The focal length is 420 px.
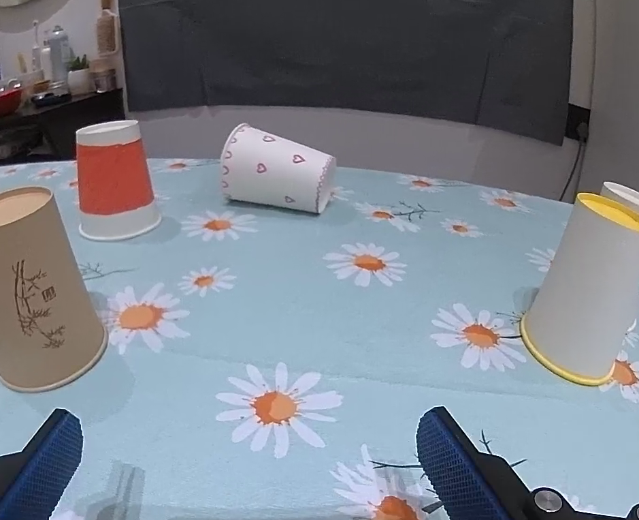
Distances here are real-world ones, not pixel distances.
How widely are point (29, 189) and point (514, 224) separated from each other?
421mm

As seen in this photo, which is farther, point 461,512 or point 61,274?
point 61,274

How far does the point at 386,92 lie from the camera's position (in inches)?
36.81

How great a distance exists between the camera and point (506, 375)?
0.21m

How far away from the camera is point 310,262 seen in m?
0.30

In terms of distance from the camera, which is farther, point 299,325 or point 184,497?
point 299,325

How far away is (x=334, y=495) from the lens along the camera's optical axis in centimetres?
14.1

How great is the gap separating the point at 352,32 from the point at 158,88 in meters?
0.52

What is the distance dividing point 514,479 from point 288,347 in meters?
0.15

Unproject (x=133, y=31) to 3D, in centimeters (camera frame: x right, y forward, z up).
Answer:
(-46.2, 91.7, 62.6)

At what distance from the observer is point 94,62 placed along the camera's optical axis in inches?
37.07

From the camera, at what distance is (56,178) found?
47.4cm

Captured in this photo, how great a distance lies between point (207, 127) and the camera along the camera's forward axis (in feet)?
3.38

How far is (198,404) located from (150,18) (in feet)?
3.52

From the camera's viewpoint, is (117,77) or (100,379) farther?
(117,77)

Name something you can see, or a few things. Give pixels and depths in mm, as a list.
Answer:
- orange cup (114, 188): 300 mm
- yellow-rimmed white cup (589, 289): 192 mm

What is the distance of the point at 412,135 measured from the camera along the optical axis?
3.220ft

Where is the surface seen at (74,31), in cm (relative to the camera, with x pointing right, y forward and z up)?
(-65.0, 90.8, 67.4)
